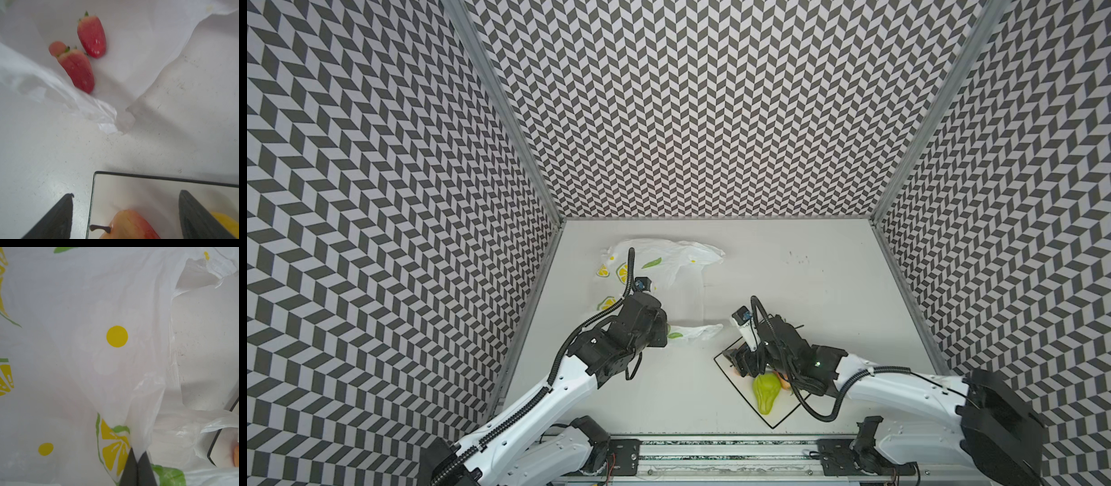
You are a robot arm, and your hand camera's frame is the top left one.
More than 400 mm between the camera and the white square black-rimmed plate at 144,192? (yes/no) no
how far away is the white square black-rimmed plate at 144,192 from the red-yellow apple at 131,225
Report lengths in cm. 4.3 cm
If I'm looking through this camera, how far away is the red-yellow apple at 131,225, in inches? 5.5 in
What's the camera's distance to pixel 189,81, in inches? 9.4 in
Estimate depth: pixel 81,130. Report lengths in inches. 8.4 in
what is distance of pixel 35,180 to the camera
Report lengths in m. 0.190 m
